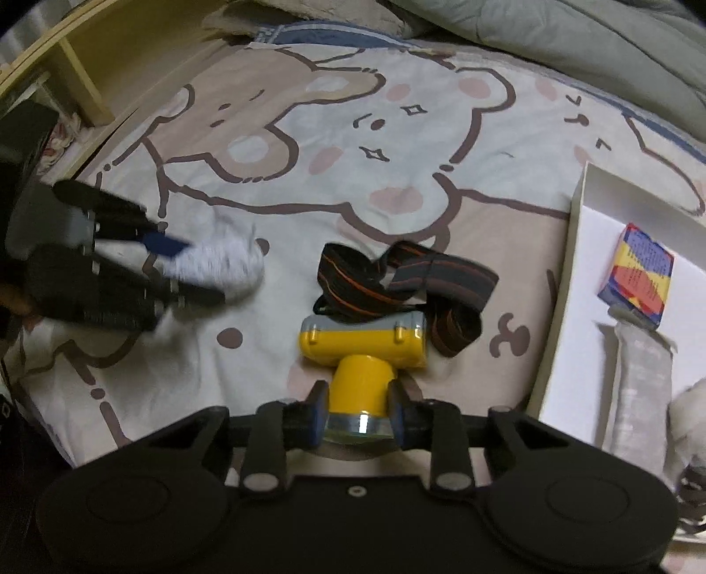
Compared with the point at [219, 394], is the point at [571, 175] farther from the camera? Return a boolean. True
How far does the point at [385, 175] lie from the point of view of this shot? Approximately 29.9 cm.
Depth estimate for the point at [575, 310], please. Approximately 21.1 cm.
What's the depth to the point at [341, 225]? Approximately 27.2 cm.
